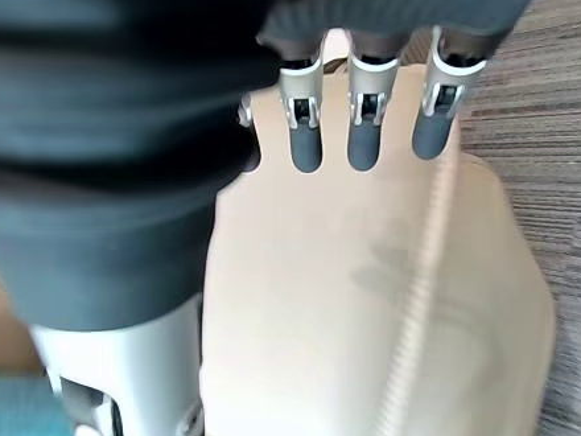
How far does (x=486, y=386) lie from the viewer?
0.255 metres

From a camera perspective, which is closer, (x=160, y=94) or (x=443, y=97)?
(x=160, y=94)

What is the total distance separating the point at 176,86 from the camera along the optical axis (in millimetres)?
52

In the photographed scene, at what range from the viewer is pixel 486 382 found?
0.254 metres

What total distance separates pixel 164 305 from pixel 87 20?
4.2cm

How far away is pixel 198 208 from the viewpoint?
0.212 ft

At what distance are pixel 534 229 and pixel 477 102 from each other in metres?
0.231

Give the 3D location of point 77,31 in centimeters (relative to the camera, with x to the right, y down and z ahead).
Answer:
(-2.3, -2.0, 4.6)

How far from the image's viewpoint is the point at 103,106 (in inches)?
1.93

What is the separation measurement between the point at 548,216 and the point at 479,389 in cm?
42.8

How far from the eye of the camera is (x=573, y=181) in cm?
58.4

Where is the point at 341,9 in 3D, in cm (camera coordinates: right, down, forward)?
(0.8, -3.2, 6.8)

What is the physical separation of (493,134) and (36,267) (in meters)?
0.711

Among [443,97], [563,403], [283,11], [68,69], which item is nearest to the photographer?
[68,69]

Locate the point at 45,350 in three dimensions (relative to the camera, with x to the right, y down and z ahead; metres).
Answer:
(-0.043, 0.023, 0.070)

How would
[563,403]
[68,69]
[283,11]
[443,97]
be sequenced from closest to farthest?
1. [68,69]
2. [283,11]
3. [443,97]
4. [563,403]

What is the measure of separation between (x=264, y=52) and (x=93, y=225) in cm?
3.5

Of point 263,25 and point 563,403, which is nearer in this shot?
point 263,25

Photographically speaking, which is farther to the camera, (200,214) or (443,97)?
(443,97)

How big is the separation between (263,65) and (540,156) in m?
0.663

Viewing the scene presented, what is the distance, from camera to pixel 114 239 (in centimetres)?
5.8

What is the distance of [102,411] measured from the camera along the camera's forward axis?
2.90 inches

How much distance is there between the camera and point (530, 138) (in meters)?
0.632
